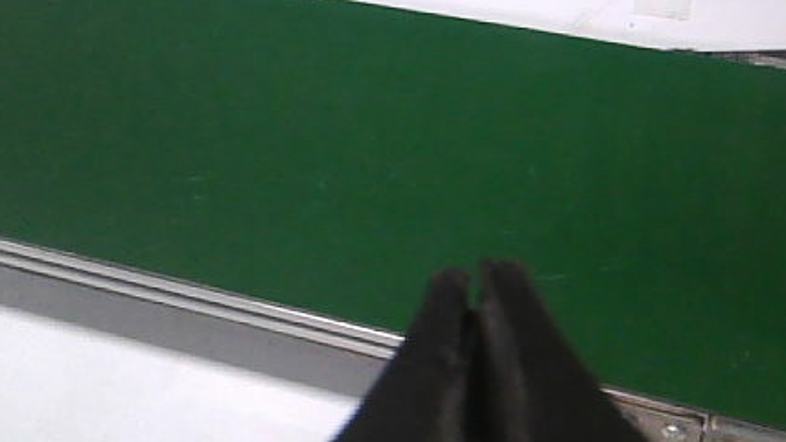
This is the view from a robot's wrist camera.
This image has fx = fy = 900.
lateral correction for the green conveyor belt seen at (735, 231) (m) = right 0.090
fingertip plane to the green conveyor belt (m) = 0.188
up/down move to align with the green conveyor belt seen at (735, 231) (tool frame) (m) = down 0.090
